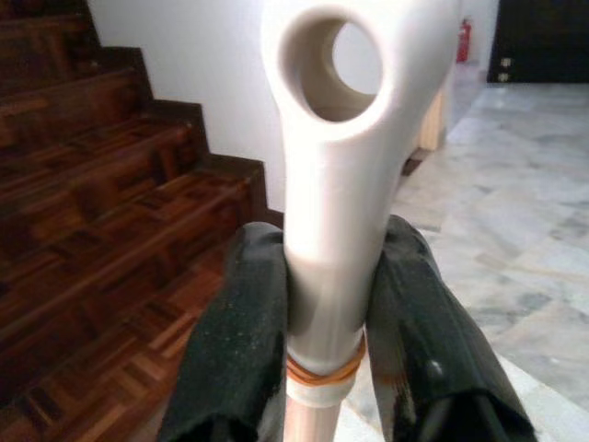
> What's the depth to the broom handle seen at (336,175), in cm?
About 6.3 cm
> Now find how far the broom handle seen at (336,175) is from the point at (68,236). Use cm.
About 102.8 cm
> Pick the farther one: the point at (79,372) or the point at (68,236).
The point at (68,236)
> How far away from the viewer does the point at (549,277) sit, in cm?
About 107.7 cm
